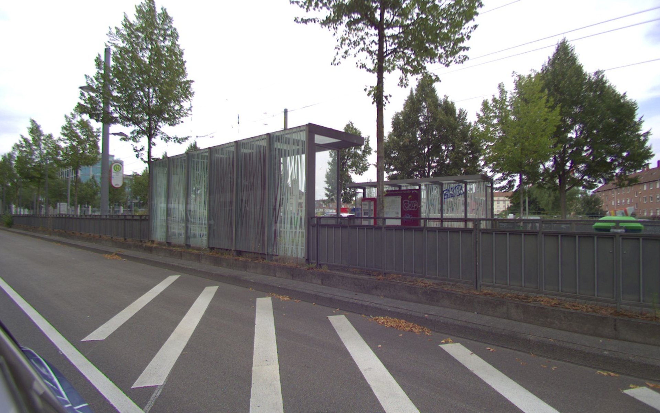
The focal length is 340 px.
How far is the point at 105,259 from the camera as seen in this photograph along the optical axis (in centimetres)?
1105

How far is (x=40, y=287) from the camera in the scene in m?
6.89

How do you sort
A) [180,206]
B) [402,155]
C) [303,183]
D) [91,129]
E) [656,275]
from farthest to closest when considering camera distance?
[402,155], [91,129], [180,206], [303,183], [656,275]

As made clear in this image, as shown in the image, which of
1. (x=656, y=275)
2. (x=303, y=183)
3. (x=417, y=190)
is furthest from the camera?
(x=417, y=190)

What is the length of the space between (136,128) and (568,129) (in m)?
25.1

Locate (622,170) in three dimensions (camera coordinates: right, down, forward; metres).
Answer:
(19.77, -2.24, 22.81)

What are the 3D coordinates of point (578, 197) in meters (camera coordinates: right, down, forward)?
(51.74, -1.59, 69.87)

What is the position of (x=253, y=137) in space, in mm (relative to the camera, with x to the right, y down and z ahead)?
(-1640, -1499, 7828)

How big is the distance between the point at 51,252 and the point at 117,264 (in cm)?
578

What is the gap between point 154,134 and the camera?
12503 mm

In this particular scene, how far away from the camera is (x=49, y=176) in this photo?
25300 mm

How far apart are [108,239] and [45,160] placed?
12.9 m

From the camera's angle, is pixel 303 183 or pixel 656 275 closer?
pixel 656 275

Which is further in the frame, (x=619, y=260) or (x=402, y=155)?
(x=402, y=155)

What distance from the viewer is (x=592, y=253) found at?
3.70 meters

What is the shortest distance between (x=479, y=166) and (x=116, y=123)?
23.9m

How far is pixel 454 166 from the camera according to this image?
88.2 feet

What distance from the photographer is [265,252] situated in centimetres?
729

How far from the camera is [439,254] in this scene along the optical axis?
483cm

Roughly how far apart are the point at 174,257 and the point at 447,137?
23143 mm

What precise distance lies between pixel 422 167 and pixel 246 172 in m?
23.4

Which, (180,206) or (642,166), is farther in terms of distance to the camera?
(642,166)

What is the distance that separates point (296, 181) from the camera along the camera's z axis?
6.57 metres
